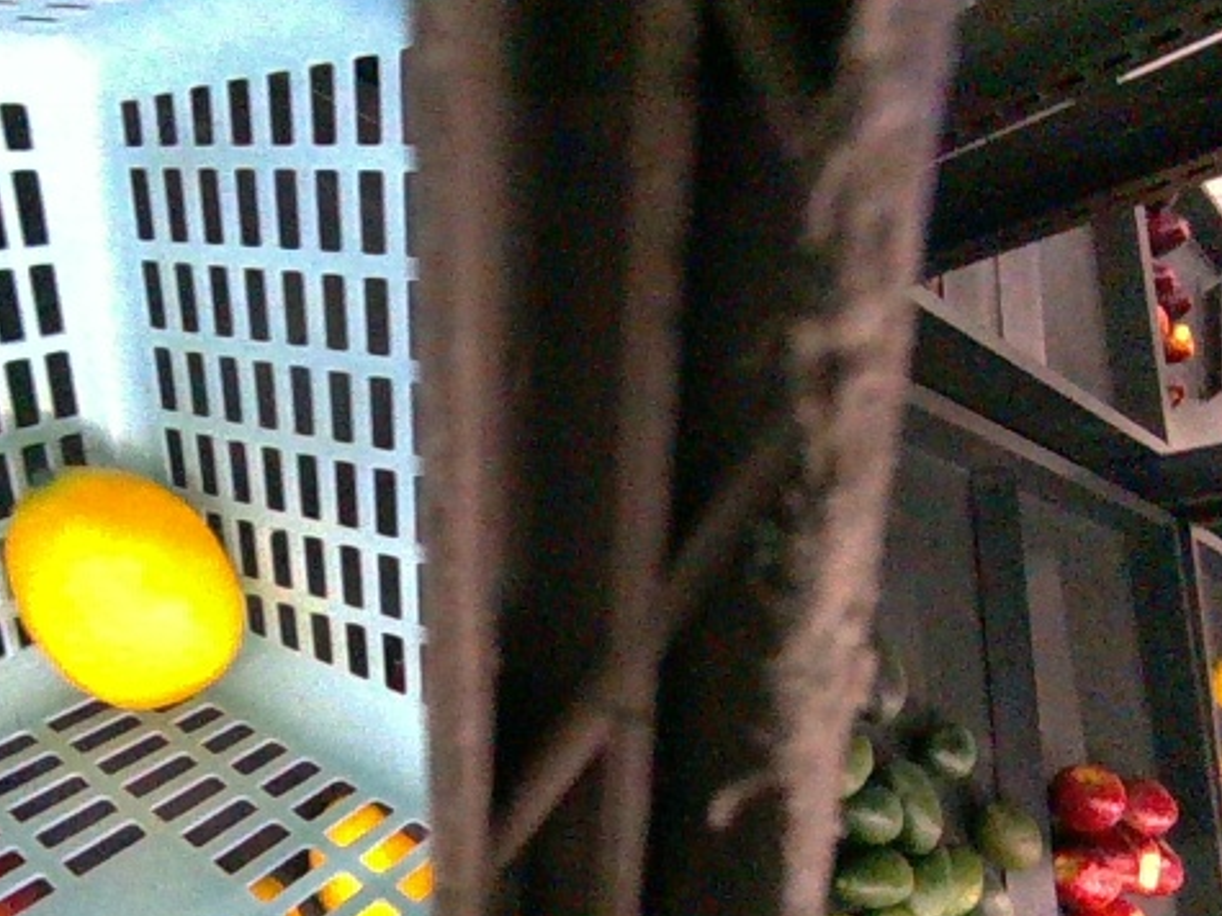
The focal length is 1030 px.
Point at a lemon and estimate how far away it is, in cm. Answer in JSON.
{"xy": [124, 585], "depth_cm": 28.4}
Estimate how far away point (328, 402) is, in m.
0.272
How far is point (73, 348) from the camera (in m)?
0.303
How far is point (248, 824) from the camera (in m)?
0.279
